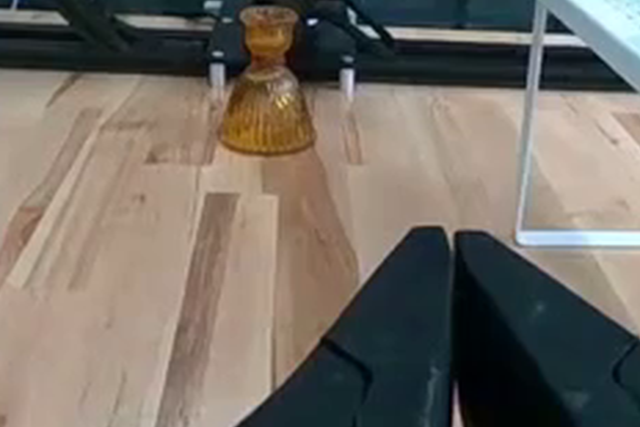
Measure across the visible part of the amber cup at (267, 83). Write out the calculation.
Real span ≈ 9.8 cm
Edges: (267, 6), (267, 152)
Span in pixels = 152 - 6 = 146 px
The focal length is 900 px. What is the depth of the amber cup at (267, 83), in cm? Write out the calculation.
Distance = focal length × real span / span in pixels = 900 × 9.8 / 146 = 60.4 cm
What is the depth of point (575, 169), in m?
0.61
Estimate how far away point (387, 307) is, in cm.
8.2
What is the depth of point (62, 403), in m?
0.35
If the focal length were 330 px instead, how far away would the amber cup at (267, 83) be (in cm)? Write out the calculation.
Distance = focal length × real span / span in pixels = 330 × 9.8 / 146 = 22.2 cm
